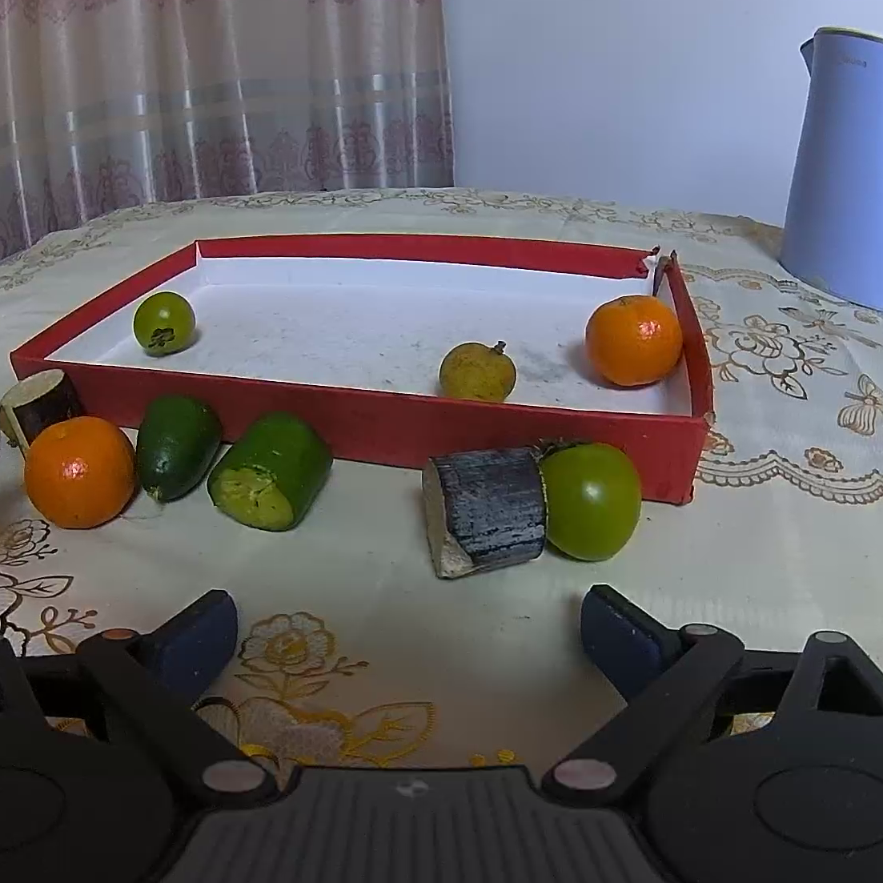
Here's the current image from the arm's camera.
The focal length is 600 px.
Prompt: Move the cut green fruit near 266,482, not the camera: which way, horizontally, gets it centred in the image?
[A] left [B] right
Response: B

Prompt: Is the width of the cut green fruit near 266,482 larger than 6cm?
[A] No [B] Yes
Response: A

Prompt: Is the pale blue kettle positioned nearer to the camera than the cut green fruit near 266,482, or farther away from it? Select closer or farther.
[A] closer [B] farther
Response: B

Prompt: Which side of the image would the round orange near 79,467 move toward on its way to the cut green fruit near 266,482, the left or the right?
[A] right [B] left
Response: A

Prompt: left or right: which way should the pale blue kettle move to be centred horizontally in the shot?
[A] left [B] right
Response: A

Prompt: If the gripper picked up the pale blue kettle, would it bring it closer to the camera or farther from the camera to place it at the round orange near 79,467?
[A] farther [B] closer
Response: B

